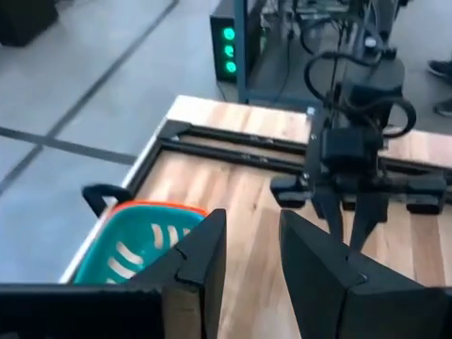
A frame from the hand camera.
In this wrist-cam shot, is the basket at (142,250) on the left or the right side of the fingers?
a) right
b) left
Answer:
b) left
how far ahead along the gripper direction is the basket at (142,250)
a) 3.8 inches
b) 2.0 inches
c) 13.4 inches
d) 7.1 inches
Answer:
c) 13.4 inches
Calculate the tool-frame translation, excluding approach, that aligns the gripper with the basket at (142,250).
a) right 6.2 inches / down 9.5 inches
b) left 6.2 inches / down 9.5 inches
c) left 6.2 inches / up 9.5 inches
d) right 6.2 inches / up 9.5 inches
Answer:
b) left 6.2 inches / down 9.5 inches
